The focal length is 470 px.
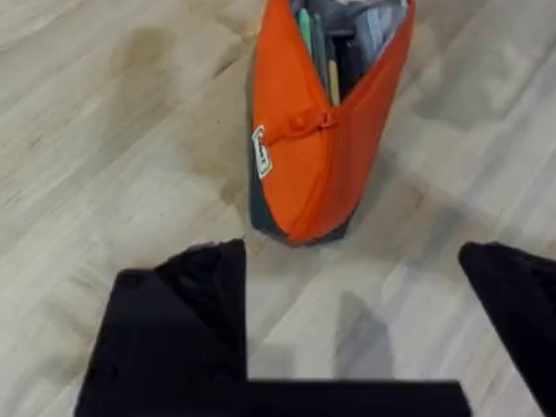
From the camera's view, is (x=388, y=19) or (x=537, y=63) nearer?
(x=388, y=19)

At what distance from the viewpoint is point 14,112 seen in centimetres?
36.8

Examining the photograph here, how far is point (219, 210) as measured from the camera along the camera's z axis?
14.81 inches

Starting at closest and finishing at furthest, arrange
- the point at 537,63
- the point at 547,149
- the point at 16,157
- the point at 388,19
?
the point at 16,157 → the point at 388,19 → the point at 547,149 → the point at 537,63

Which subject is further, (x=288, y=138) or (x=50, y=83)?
(x=50, y=83)

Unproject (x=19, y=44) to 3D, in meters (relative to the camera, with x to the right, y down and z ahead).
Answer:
(-0.221, -0.140, 0.390)

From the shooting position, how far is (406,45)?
1.245ft

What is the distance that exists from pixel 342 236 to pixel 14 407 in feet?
0.877

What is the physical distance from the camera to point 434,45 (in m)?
0.489

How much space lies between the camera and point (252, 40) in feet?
1.454

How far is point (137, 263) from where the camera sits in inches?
13.65

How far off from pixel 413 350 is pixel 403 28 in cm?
24.9

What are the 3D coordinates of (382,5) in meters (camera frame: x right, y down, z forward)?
(0.090, -0.176, 0.417)

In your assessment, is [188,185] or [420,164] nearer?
[188,185]

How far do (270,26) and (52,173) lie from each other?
0.663 ft

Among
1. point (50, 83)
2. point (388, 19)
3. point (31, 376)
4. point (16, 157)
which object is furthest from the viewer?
point (388, 19)

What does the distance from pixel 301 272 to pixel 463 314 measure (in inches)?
5.42

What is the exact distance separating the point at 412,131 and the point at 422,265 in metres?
0.128

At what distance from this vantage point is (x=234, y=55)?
0.432 metres

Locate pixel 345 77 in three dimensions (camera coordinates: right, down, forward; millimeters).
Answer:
(58, -113, 412)

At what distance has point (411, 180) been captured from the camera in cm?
42.5

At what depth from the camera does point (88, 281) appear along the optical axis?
33.4 cm

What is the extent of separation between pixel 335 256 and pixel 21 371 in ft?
0.801
